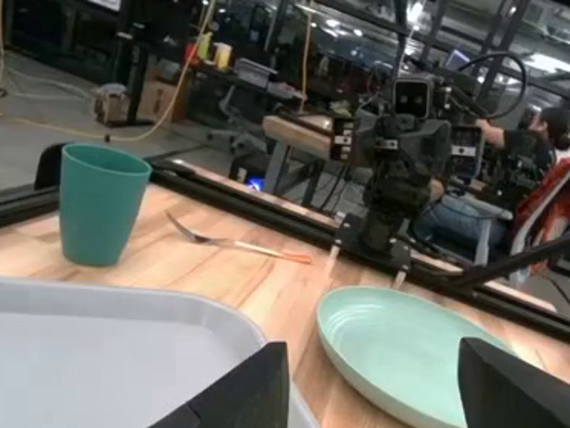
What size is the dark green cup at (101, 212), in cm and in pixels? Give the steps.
Actual size ≈ 11.8 cm
Opposite edges: (97, 264), (108, 147)
Size in pixels = √((108 − 97)² + (264 − 147)²) = 118 px
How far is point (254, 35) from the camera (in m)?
4.75
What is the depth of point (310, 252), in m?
0.74
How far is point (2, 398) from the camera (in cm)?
30.3
